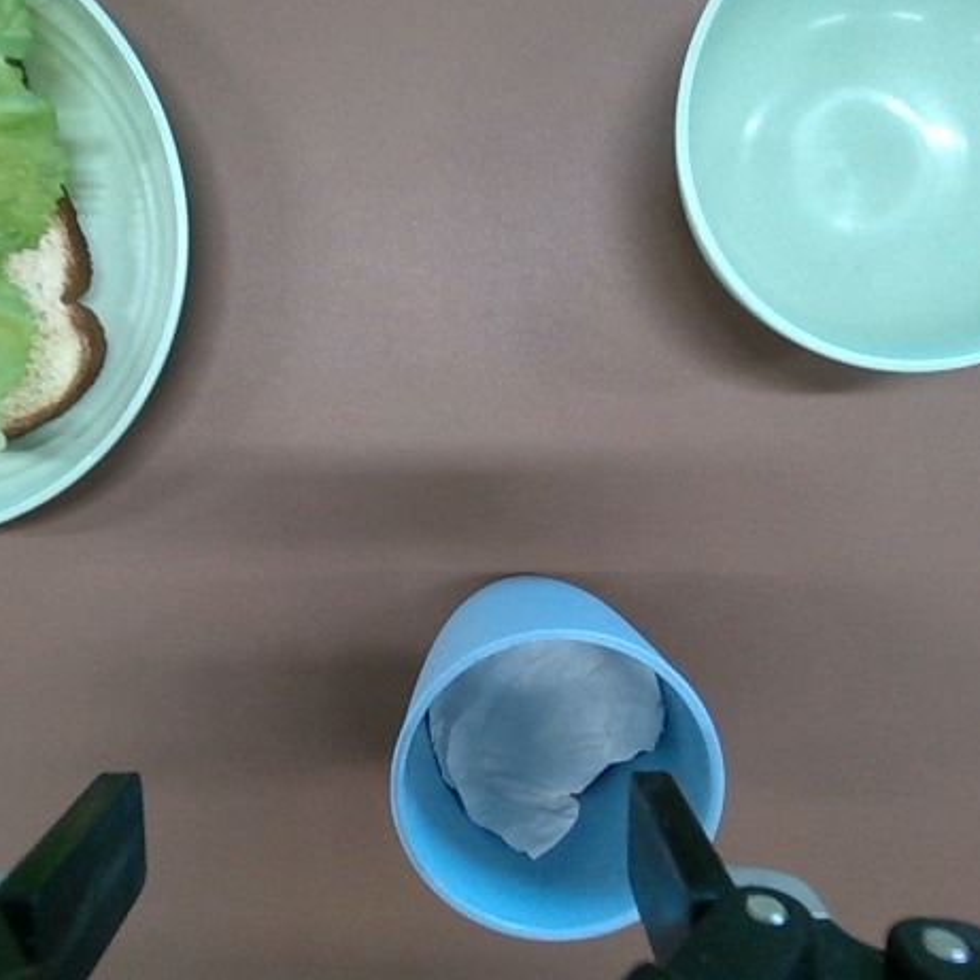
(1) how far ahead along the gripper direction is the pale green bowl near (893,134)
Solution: 10.9 cm
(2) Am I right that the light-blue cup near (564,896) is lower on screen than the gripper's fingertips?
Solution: yes
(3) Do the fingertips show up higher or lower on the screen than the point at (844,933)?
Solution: higher
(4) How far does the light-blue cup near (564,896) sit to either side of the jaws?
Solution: 4.3 cm right
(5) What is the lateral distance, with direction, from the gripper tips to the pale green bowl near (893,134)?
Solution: 15.4 cm right
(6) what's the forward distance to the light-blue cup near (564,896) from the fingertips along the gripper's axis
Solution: 4.8 cm
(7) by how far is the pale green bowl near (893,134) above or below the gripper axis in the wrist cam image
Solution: 16.2 cm up
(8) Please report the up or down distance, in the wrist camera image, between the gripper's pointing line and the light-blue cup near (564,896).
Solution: 5.2 cm down
